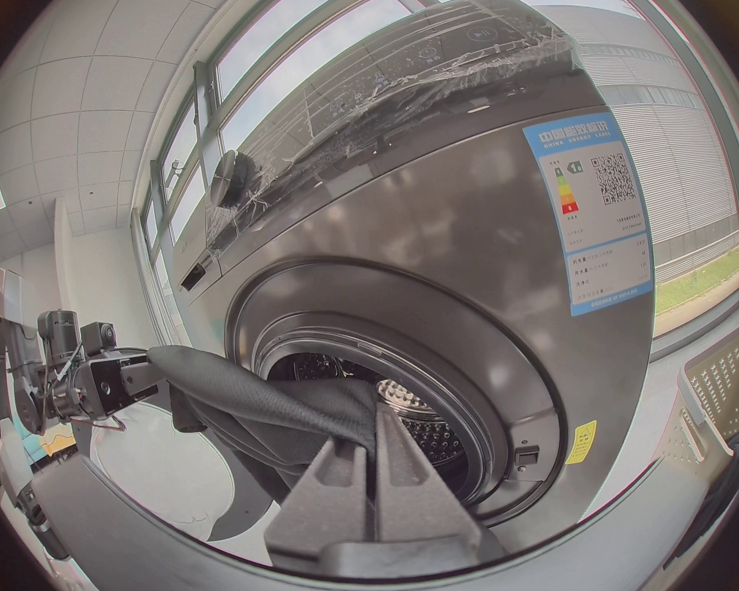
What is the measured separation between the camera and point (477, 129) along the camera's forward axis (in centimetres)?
8.8

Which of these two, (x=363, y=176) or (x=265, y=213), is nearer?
(x=363, y=176)

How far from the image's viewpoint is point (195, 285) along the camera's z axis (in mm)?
275

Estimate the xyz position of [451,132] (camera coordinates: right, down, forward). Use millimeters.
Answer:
(46, -89, 94)

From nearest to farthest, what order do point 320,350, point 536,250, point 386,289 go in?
point 536,250
point 386,289
point 320,350

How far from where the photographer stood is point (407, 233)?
0.124 metres

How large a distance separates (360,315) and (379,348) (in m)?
0.030

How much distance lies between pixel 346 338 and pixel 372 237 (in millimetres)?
84

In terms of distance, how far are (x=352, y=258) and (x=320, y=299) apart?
0.051 metres

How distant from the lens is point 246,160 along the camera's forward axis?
0.161 m

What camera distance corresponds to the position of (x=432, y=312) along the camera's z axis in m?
0.136

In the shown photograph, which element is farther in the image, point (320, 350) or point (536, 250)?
point (320, 350)

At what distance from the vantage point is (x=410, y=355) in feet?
0.507

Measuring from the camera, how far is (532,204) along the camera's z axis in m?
0.090

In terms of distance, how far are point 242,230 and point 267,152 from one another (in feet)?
0.253

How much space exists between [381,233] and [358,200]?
0.026 meters

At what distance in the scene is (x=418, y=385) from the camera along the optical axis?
15.5cm

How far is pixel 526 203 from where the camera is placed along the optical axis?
0.299 feet

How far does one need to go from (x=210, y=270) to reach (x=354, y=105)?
25.5cm

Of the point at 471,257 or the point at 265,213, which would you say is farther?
the point at 265,213

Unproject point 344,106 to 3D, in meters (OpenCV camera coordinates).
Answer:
(-0.015, -0.123, 0.108)

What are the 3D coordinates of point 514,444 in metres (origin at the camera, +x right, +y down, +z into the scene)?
(0.125, 0.129, 0.137)

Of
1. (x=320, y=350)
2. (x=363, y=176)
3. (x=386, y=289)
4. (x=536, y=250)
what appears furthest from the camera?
(x=320, y=350)
